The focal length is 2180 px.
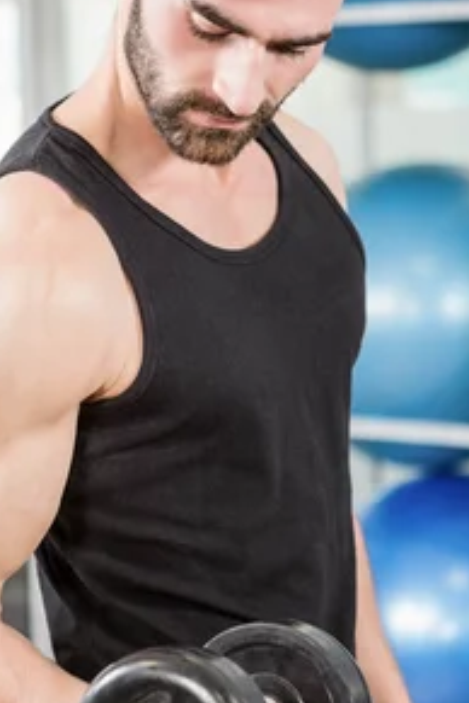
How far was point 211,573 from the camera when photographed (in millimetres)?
1322

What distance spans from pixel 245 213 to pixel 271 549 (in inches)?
8.4

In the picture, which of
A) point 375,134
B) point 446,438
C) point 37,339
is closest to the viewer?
point 37,339

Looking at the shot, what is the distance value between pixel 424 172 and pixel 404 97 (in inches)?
21.1

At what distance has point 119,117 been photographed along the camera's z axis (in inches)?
52.5

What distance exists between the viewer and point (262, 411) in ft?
4.30

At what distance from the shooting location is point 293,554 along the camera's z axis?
1.35 metres

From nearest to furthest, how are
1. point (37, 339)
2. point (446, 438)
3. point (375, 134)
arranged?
point (37, 339), point (446, 438), point (375, 134)

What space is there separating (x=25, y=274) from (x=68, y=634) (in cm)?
24

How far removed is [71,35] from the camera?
12.4ft

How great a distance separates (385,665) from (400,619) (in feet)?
4.84

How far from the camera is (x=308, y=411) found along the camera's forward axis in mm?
1353

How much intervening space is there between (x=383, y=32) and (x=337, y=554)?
70.6 inches

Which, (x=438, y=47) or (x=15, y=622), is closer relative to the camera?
(x=438, y=47)

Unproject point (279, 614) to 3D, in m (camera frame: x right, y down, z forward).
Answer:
(0.03, 0.16, 1.34)

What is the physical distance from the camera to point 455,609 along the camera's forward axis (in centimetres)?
297

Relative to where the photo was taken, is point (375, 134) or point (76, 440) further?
point (375, 134)

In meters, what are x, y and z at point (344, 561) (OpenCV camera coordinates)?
(0.07, 0.14, 1.42)

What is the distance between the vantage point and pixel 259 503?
133 centimetres

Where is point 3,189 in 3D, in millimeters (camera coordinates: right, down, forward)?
(-136, -96, 1284)

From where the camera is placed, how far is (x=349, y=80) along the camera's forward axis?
358 cm

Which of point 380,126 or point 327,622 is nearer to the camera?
point 327,622

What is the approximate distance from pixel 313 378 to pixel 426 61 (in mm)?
1832
